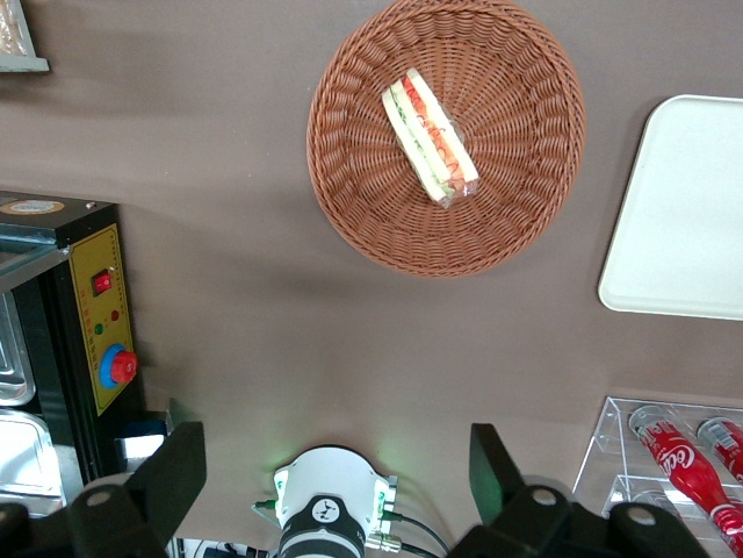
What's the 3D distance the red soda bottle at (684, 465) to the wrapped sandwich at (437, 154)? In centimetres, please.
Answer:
48.9
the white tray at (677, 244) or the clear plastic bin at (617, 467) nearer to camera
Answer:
white tray
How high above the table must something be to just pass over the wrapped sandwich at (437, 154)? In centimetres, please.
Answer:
13.2
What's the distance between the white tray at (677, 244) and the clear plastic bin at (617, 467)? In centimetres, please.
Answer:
37.4
